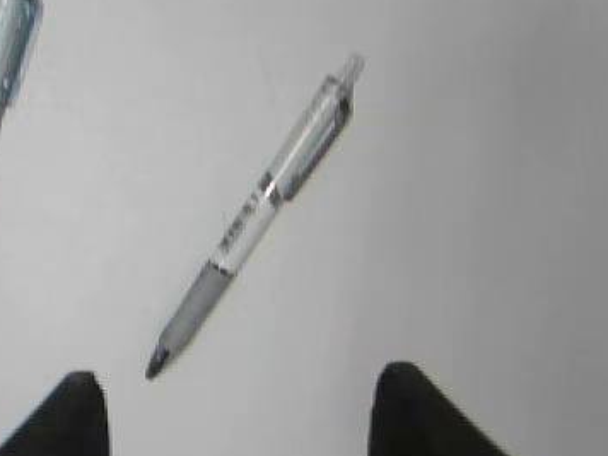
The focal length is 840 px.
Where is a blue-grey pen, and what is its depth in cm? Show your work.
Position in the image: (328, 111)
Endpoints: (163, 368), (363, 60)
Size in pixels = √((363 − 163)² + (368 − 60)²) = 367 px
Physical size ≈ 14.1 cm
Depth = focal length × physical size ÷ size in pixels = 840 × 14.1 ÷ 367 = 32.3 cm
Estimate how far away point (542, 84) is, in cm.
31.1
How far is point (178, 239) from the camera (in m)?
0.33
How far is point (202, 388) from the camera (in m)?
0.34
